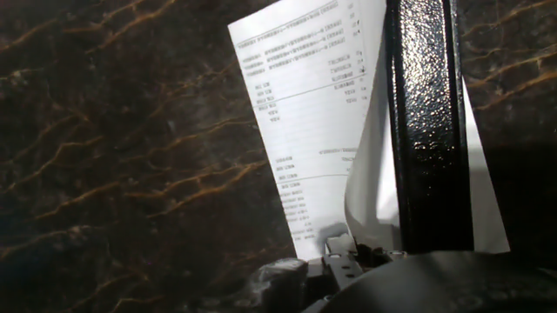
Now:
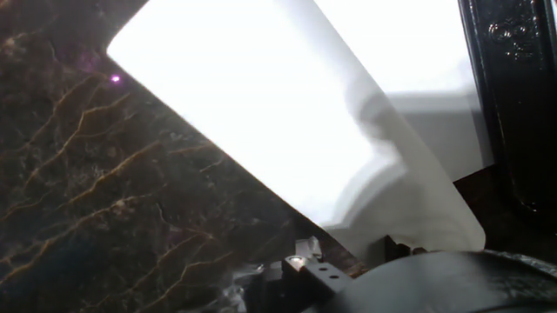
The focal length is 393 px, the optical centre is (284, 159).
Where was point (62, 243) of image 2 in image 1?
[21, 253]
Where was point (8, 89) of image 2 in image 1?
[6, 111]
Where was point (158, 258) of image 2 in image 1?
[98, 287]
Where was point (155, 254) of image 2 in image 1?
[96, 282]
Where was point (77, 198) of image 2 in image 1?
[41, 217]
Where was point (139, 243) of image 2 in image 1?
[84, 269]
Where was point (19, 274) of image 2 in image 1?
out of view
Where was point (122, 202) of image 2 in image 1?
[77, 228]
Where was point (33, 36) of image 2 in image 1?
[35, 73]
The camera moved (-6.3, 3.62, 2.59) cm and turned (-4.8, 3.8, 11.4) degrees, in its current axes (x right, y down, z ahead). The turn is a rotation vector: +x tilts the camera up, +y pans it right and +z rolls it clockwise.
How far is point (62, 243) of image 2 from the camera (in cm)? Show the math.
In image 1: (21, 253)
Lens distortion: small
Without the rotation = (21, 253) rotated by (4.8, -3.8, -11.4) degrees = (10, 276)
Shift in x = 10 - 62 = -52 px
Pixels from centre = 10 - 284 = -274 px
Depth = (focal length · move right - pixels from centre · move ahead) / shift = (393 · (-6.3) - (-274) · 2.59) / (-52) = (-2475.9 - (-709.66)) / (-52) = -1766.24 / (-52) = 34.0 cm
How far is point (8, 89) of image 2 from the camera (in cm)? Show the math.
In image 1: (6, 111)
Lens distortion: small
Without the rotation = (6, 111) rotated by (4.8, -3.8, -11.4) degrees = (-45, 136)
Shift in x = -45 - 8 = -53 px
Pixels from centre = -45 - 284 = -329 px
Depth = (focal length · move right - pixels from centre · move ahead) / shift = (393 · (-6.3) - (-329) · 2.59) / (-53) = (-2475.9 - (-852.11)) / (-53) = -1623.79 / (-53) = 30.6 cm
